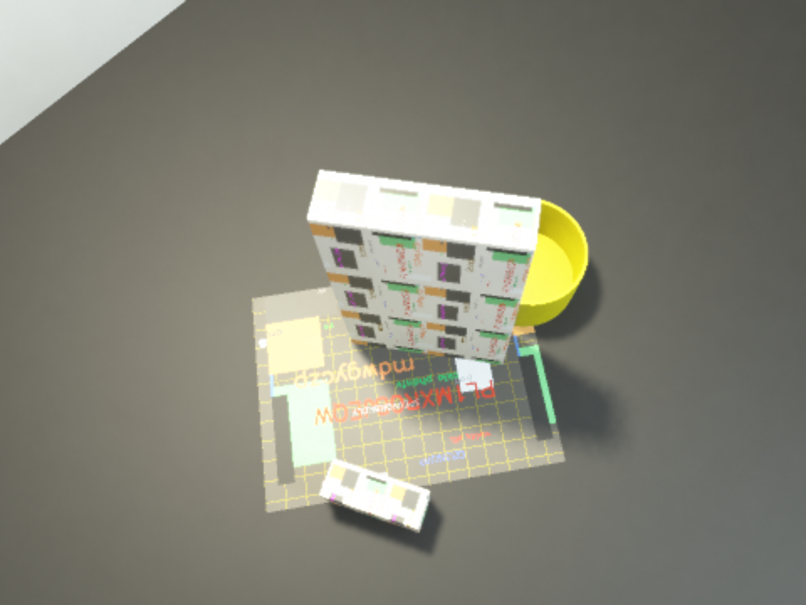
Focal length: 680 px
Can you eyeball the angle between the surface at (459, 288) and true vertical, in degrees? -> 0
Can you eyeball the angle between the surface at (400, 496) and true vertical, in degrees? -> 90
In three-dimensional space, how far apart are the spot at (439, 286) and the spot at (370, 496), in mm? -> 198
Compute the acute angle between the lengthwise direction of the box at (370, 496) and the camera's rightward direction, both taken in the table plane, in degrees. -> 19
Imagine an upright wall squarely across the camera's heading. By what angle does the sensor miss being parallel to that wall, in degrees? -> 67
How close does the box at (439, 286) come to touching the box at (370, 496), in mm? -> 122
